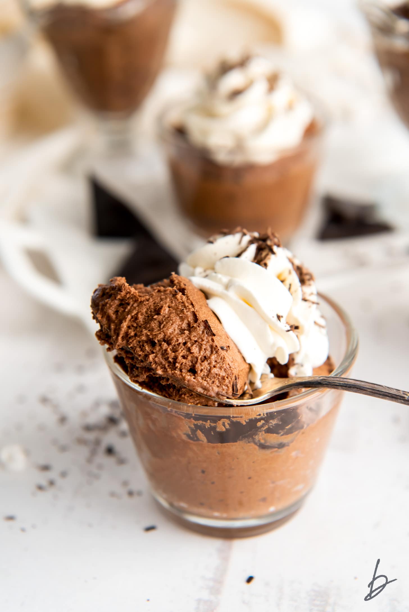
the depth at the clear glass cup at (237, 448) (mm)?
273 millimeters
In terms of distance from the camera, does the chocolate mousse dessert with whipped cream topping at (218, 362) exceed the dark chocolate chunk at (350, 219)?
no
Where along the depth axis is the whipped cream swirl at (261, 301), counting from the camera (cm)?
28.1 centimeters
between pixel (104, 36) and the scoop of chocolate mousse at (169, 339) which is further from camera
pixel (104, 36)
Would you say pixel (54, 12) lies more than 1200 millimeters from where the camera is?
no
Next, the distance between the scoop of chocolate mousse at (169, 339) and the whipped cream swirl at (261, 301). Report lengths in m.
0.033 meters
